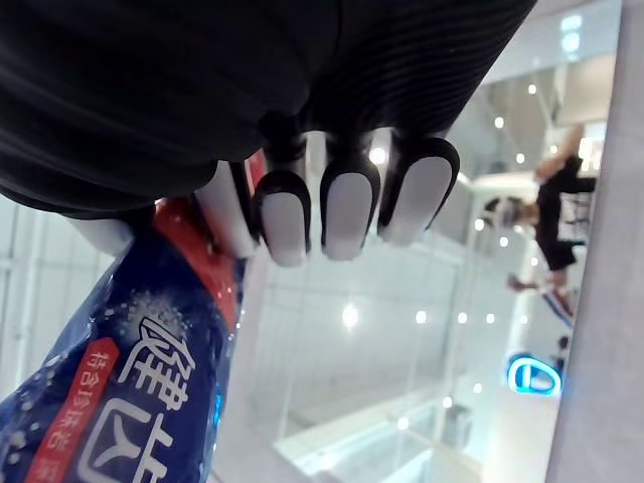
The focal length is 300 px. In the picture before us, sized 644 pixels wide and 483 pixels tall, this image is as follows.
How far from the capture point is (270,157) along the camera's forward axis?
0.305 feet

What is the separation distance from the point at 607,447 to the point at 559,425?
0.159ft

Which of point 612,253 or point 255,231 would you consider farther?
point 612,253

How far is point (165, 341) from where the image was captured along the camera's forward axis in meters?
0.073

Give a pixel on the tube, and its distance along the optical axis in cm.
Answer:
(131, 382), 6.3 cm

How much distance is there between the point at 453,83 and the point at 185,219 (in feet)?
0.275

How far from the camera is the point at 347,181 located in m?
0.090

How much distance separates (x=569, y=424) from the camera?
1.217 ft

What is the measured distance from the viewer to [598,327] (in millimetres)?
360

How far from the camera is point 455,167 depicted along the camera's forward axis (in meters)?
0.088

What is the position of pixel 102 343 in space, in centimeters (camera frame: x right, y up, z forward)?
(-4.4, -1.9, 6.4)

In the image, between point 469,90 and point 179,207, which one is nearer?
point 469,90

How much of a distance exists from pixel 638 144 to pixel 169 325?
49.6 centimetres

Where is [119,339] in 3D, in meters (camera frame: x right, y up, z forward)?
(-0.042, -0.019, 0.066)

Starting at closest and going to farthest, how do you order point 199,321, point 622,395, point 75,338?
point 75,338, point 199,321, point 622,395

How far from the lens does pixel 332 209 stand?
98 millimetres

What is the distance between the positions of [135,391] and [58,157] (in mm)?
47

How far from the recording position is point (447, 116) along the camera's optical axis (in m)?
0.074
